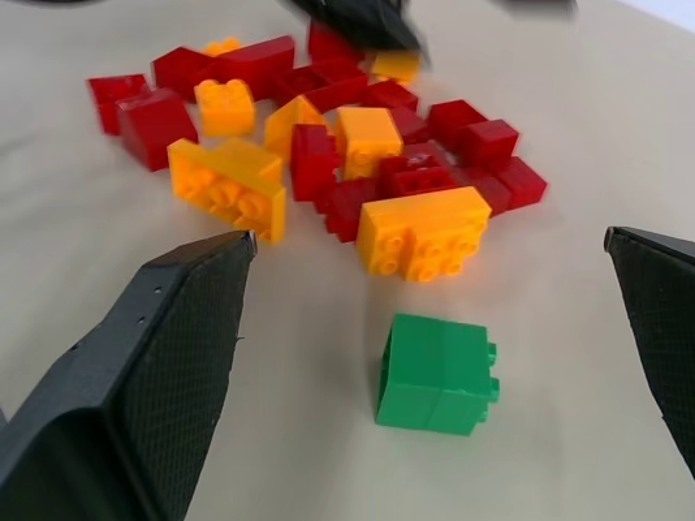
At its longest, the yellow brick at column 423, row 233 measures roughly 64 millimetres.
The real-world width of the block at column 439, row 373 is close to 43 millimetres.
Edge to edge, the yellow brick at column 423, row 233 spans 41 millimetres.
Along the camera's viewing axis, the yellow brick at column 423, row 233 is 232 millimetres out.
